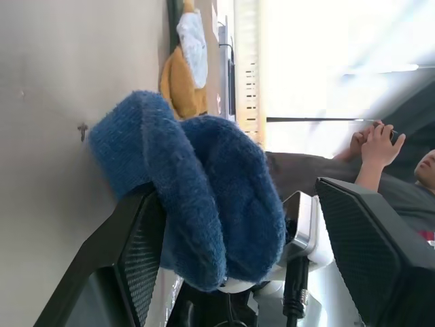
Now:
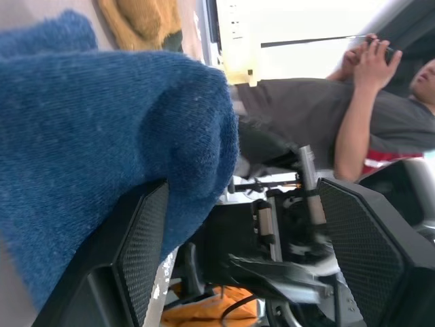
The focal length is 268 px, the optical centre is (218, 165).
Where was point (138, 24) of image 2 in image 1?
[182, 111]
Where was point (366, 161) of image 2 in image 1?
hidden
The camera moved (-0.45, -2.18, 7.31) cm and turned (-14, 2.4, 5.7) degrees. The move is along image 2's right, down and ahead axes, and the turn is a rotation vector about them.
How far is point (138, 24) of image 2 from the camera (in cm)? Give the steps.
Match in image 1: (182, 111)
Lens distortion: small
With the camera's turn undone = (182, 111) rotated by (14, -2.4, -5.7) degrees = (158, 42)
Shift in x = 158 - 138 = 20 px
Pixels from centre = 158 - 218 = -60 px
Depth = (focal length * move right - pixels from centre * move ahead) / shift = (268 * (-0.45) - (-60) * 7.31) / 20 = (-120.6 - (-438.6)) / 20 = 318 / 20 = 15.9 cm
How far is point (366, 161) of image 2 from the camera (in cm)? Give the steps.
Match in image 1: hidden, so can't triangulate
Depth ≈ 89.8 cm
